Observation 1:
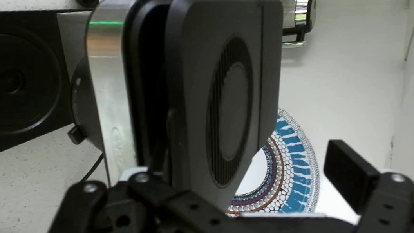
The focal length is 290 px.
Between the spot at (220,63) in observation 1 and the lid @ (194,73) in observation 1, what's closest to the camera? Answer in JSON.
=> {"value": "lid @ (194,73) in observation 1"}
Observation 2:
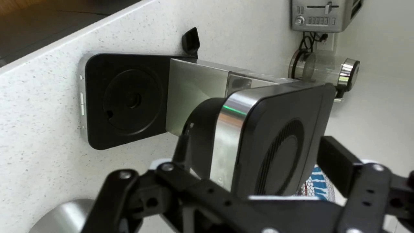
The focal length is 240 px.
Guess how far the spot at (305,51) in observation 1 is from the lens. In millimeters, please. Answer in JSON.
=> {"value_mm": 1052}
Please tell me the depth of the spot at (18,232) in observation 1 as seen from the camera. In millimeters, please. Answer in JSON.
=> {"value_mm": 434}
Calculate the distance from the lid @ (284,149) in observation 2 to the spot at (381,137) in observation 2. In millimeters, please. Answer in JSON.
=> {"value_mm": 835}
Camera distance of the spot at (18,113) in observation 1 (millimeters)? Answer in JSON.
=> {"value_mm": 377}
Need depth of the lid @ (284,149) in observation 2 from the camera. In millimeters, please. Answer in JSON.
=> {"value_mm": 264}
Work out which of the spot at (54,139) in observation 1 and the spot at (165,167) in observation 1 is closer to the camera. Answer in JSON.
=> {"value": "spot at (165,167) in observation 1"}
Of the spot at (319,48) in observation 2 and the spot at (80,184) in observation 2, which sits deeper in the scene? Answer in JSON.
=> {"value": "spot at (319,48) in observation 2"}
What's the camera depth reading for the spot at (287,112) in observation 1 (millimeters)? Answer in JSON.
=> {"value_mm": 800}
